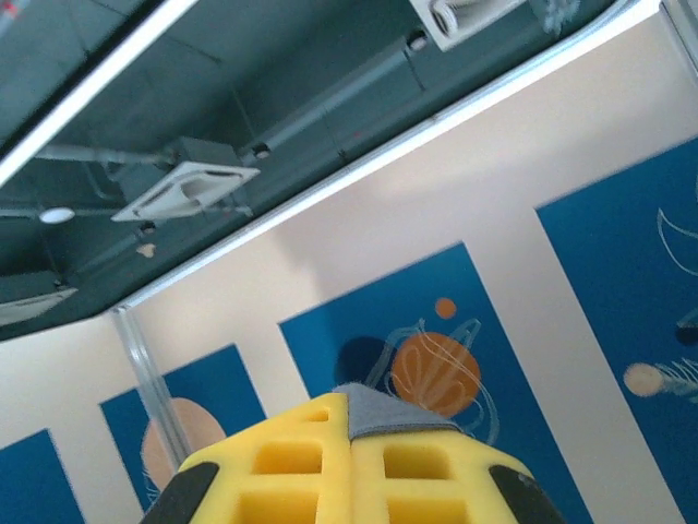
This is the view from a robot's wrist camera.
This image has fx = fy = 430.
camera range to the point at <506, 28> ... 3.7 m
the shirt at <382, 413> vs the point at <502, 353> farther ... the point at <502, 353>
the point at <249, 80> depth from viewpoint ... 3.8 m
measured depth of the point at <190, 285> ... 1.0 m
